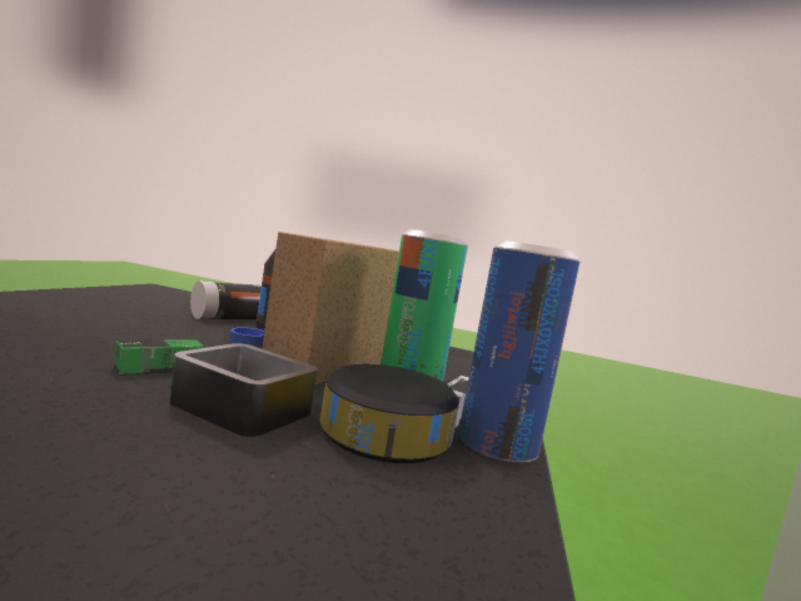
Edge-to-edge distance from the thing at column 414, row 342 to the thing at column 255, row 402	69 millimetres
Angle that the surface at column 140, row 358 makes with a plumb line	0 deg
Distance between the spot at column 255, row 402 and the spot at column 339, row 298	132 millimetres
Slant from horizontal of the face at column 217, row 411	90 deg
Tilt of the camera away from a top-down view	83 deg
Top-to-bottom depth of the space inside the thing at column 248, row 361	25 millimetres
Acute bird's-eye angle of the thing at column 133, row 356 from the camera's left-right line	41 deg
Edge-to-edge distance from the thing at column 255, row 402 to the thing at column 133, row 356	36 millimetres
